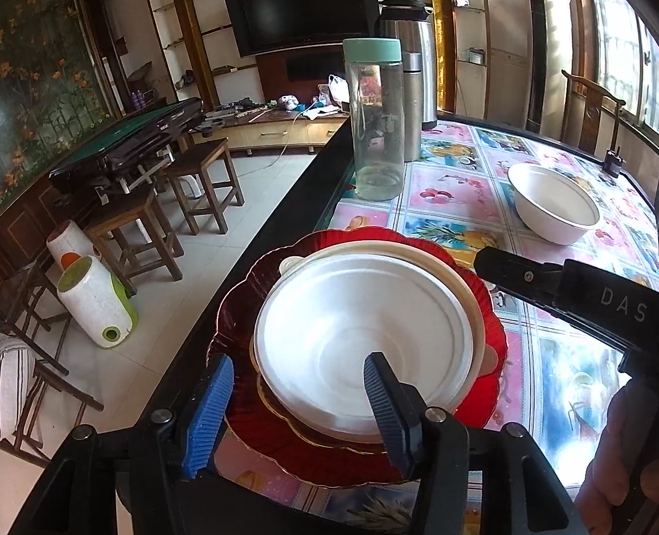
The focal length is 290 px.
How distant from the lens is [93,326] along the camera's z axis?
0.987 meters

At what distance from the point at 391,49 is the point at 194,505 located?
0.439 metres

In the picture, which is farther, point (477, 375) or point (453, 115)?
point (453, 115)

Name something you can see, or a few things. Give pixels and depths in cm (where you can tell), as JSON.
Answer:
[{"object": "steel flask", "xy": [413, 111], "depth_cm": 39.5}, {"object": "cream plate", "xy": [469, 306], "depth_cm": 17.4}, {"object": "shallow white foam dish", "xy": [359, 323], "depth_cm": 19.9}, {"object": "green cap", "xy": [372, 50], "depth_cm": 23.6}, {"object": "separate deep white bowl", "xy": [554, 205]}]

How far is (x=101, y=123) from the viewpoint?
2037 mm

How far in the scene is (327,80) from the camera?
215.0cm

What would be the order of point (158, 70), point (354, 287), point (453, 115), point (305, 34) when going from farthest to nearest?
point (158, 70), point (305, 34), point (453, 115), point (354, 287)

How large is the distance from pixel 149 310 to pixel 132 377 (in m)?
0.370

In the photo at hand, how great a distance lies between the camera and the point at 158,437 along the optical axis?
0.057 meters

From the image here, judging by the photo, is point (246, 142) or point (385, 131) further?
point (246, 142)

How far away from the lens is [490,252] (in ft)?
0.461

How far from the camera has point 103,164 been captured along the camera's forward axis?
102.3cm

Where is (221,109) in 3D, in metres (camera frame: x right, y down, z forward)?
(-1.020, -1.602, 2.433)

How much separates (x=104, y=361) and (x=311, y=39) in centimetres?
264.7

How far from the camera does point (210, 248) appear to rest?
59.29 inches

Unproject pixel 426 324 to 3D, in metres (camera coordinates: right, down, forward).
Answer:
(0.064, 0.036, 0.179)

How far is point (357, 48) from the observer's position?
0.780ft

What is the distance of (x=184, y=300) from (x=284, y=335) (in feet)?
4.163
